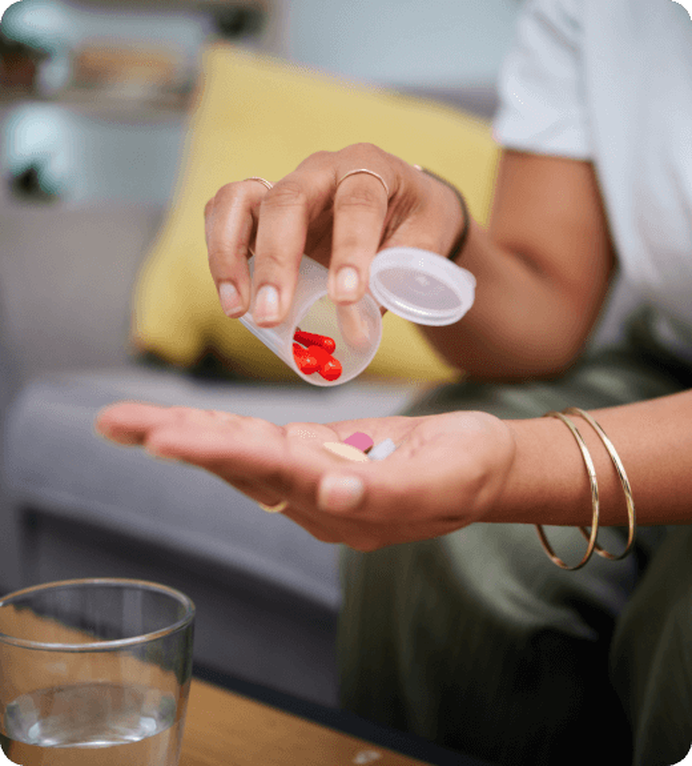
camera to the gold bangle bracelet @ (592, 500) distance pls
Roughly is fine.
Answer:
Maybe 52 centimetres.
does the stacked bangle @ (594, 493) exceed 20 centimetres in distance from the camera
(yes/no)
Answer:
Yes
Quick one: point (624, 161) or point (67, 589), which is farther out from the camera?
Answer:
Point (624, 161) lies farther out.
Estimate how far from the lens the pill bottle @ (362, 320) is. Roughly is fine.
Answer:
The pill bottle @ (362, 320) sits about 50 centimetres away.
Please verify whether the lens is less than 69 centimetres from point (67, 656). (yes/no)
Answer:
Yes
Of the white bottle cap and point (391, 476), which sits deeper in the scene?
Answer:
It would be the white bottle cap.
